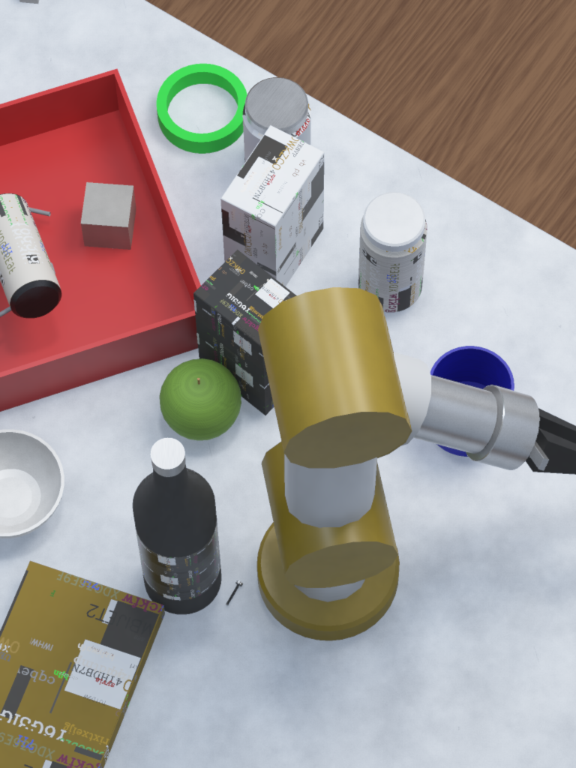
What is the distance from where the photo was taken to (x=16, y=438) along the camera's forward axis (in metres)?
2.576

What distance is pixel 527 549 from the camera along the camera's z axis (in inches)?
100.61

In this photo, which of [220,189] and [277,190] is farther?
[220,189]

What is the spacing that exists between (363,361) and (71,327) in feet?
2.069

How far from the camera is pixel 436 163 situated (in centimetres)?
357.7

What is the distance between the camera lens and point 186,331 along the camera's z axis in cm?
260.9

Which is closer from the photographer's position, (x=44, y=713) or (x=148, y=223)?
(x=44, y=713)

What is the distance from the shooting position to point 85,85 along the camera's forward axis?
106.56 inches

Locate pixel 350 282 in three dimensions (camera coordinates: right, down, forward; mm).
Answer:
(65, -105, 2684)

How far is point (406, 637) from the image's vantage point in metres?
2.517

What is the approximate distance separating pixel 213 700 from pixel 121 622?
4.52 inches

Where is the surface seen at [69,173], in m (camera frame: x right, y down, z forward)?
(-0.230, -0.221, 2.738)

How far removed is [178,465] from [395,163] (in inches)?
23.68

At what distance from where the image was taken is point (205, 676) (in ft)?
8.207

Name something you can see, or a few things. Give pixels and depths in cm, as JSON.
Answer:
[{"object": "box", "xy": [275, 205], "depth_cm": 254.3}, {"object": "can", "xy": [25, 262], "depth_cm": 257.4}]

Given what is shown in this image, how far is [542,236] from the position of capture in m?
2.705

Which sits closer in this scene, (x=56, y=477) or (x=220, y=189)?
(x=56, y=477)

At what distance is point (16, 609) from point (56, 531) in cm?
9.9
